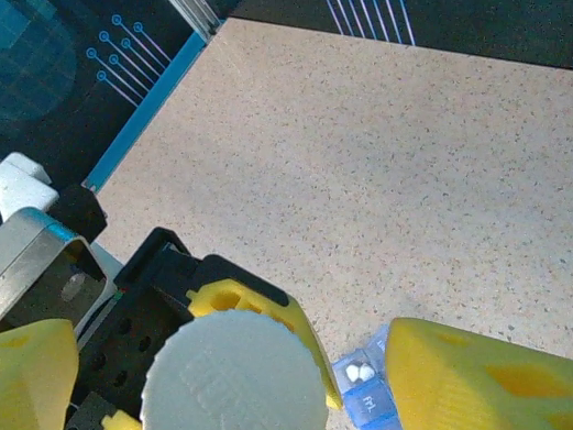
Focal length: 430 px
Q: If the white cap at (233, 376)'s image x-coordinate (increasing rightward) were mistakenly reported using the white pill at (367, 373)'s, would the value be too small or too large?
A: Too large
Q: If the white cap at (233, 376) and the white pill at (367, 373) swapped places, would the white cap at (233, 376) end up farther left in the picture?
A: No
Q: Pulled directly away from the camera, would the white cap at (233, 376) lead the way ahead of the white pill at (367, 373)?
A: No
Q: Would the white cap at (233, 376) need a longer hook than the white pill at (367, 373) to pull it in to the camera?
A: No
